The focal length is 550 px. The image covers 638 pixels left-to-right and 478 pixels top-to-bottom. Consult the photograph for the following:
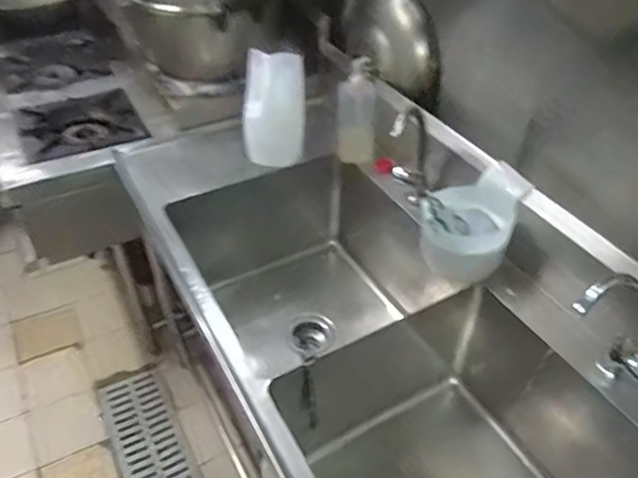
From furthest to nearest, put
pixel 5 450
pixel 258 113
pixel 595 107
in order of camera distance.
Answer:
pixel 5 450 > pixel 258 113 > pixel 595 107

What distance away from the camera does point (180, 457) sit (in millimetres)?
1809

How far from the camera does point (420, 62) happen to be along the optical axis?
1334 millimetres

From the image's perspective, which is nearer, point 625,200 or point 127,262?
point 625,200

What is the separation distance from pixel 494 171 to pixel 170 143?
83.9 cm

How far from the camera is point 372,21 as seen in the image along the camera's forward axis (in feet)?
4.587

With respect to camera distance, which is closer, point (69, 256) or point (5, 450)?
point (69, 256)

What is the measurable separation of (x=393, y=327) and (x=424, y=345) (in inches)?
5.17

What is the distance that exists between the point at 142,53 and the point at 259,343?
96.1 cm

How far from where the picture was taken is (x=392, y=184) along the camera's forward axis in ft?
4.339

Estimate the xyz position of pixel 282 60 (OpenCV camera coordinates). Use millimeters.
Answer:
(-80, -397, 1229)

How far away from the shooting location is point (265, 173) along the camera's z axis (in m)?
1.422

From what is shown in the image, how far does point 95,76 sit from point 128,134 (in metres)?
0.362

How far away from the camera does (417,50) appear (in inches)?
52.07

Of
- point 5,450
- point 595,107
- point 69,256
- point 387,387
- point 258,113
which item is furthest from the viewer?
point 5,450

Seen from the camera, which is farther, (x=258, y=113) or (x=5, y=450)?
(x=5, y=450)

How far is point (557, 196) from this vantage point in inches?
40.58

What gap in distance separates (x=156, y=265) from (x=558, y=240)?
1.035 metres

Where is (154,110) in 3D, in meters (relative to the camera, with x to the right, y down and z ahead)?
(-0.481, -0.377, 1.625)

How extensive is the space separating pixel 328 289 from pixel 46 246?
0.810m

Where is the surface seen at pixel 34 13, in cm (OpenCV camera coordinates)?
(-106.5, -84.4, 208.6)

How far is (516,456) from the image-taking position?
1162mm

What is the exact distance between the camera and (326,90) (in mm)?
1608
